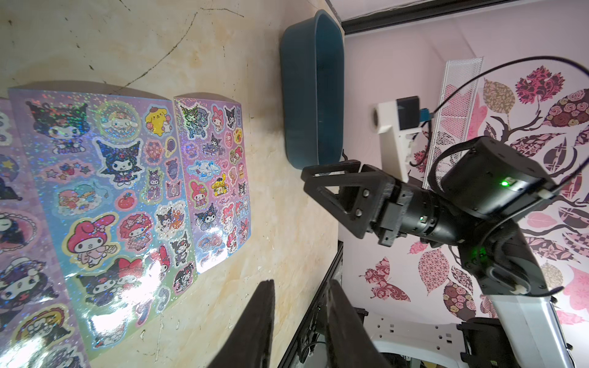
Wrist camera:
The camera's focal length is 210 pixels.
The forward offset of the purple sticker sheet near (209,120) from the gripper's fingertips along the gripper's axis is 14.6 cm.
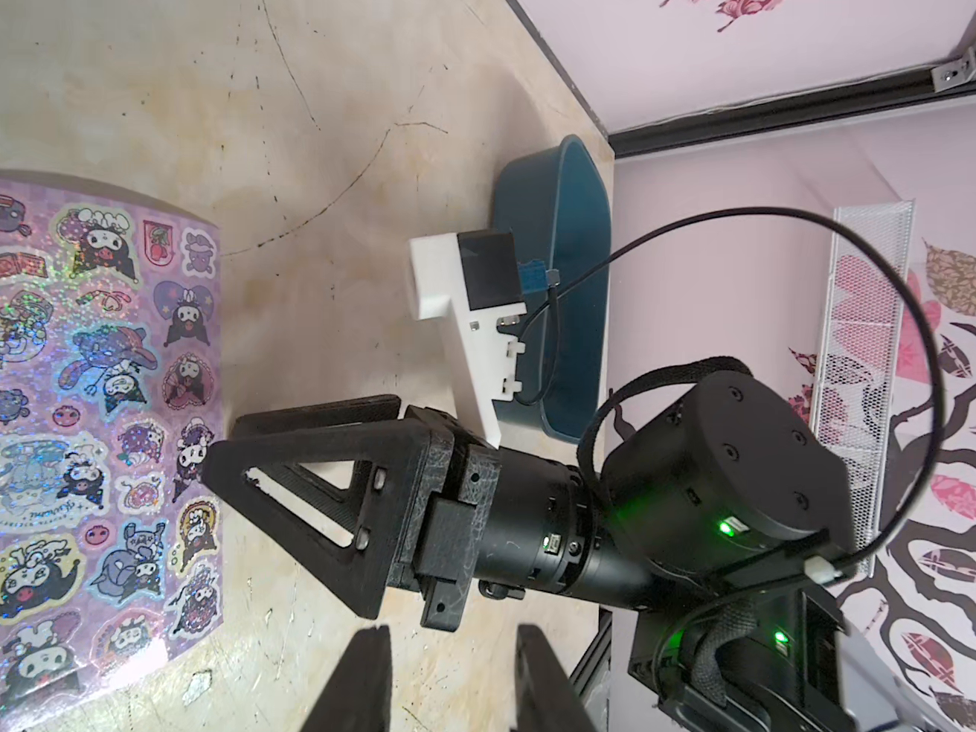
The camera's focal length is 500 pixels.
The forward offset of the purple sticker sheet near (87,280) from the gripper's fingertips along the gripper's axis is 10.9 cm.
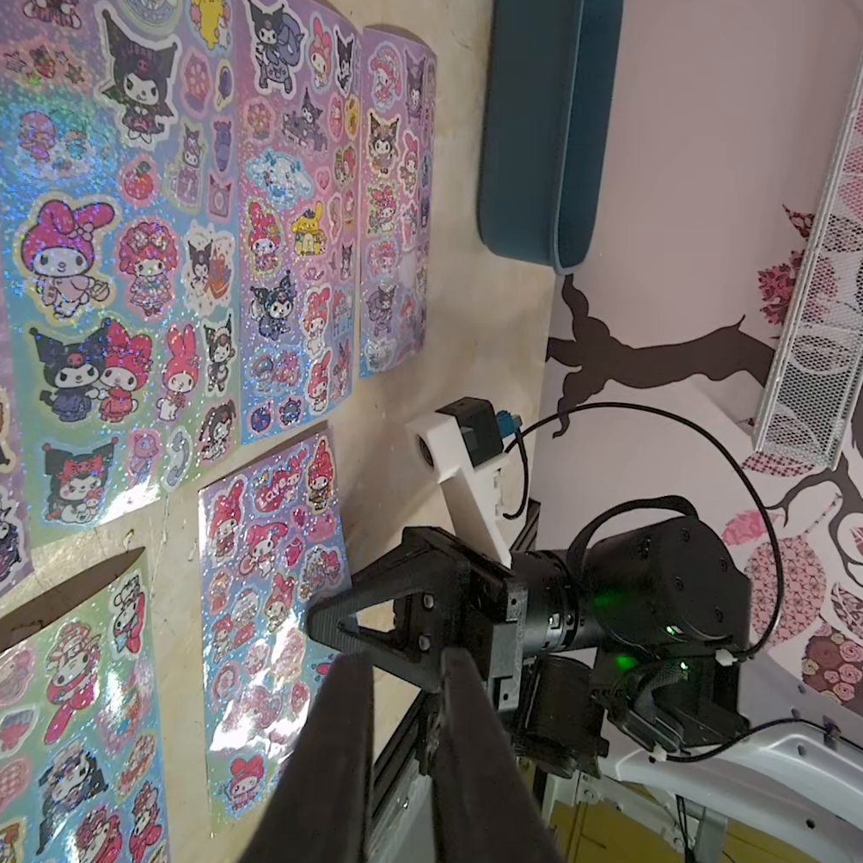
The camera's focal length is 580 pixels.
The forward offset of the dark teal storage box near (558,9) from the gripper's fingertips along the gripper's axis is 37.6 cm.
